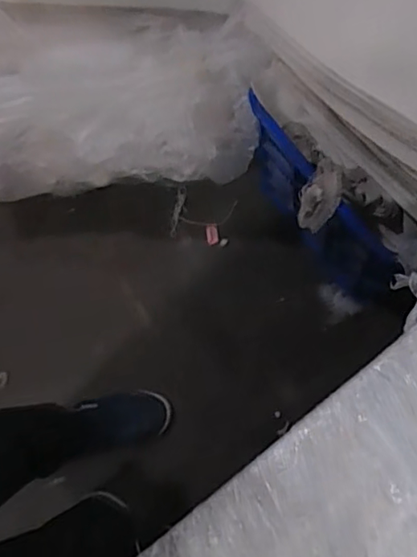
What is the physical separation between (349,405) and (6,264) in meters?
1.003

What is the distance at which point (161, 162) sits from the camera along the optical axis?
3.373 feet

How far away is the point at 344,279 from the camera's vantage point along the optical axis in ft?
3.902

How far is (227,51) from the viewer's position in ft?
3.269

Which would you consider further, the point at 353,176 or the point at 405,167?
the point at 353,176

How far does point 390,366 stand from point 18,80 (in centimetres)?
80.2

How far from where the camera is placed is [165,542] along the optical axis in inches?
23.18

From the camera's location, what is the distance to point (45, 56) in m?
1.168

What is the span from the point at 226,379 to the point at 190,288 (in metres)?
0.219

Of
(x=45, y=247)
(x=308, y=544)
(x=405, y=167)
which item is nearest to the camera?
(x=308, y=544)

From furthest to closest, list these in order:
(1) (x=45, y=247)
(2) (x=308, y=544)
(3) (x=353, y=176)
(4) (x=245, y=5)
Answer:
(1) (x=45, y=247)
(3) (x=353, y=176)
(4) (x=245, y=5)
(2) (x=308, y=544)

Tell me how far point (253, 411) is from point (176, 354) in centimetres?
21.3

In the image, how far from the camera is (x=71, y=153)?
1044mm

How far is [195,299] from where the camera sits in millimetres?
1308

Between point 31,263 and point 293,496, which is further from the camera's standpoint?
point 31,263

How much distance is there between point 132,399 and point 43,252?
16.06 inches

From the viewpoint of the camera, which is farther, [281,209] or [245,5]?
[281,209]

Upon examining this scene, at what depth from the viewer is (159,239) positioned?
1.314 m

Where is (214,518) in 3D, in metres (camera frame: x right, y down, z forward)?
(0.010, 0.231, 0.581)

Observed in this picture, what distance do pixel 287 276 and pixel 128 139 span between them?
0.460 meters

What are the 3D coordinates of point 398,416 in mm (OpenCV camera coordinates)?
(195, 140, 569)

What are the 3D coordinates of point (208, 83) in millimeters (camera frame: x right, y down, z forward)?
(1, -334, 945)

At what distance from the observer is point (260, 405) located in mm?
1236
